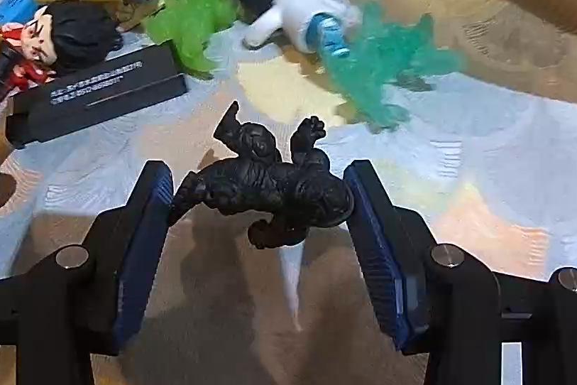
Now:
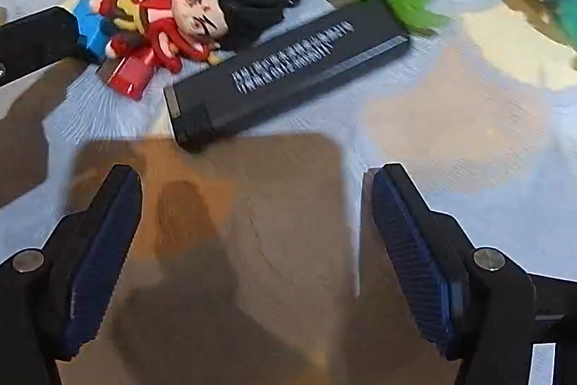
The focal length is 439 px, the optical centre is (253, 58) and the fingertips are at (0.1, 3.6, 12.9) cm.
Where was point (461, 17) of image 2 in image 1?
[238, 65]
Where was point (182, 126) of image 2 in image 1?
[11, 124]
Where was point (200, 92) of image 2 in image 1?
[28, 102]
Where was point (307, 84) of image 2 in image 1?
[98, 104]
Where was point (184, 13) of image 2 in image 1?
[26, 43]
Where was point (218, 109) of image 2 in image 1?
[35, 116]
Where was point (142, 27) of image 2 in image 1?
[3, 51]
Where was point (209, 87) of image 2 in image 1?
[34, 99]
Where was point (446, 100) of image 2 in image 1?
[199, 130]
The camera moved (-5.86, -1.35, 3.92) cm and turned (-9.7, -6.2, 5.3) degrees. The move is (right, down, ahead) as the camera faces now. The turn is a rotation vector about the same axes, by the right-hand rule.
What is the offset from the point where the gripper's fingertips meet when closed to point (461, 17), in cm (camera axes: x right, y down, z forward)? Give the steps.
Match in image 1: (238, 65)
Lens distortion: too large to triangulate
Estimated depth: about 13.8 cm
Right of the camera: about 7.1 cm
Down from the camera: about -1.4 cm
Offset = (right, down, depth) - fingertips = (7.1, -1.4, 13.8) - (0.1, 3.6, 12.9) = (7.0, -5.0, 0.9) cm
Between the fingers? no
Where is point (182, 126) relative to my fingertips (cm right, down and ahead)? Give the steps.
Match in image 1: (11, 124)
Lens distortion: too large to triangulate
Estimated depth: about 13.4 cm
Right of the camera = (x - centre x) * depth / focal length = (182 - 253) * 13.4 / 439 = -2.2 cm
Down from the camera = (y - centre y) * depth / focal length = (126 - 58) * 13.4 / 439 = 2.1 cm
Offset = (right, down, depth) - fingertips = (-2.2, 2.1, 13.4) - (0.1, 3.6, 12.9) = (-2.3, -1.5, 0.5) cm
Between the fingers? maybe
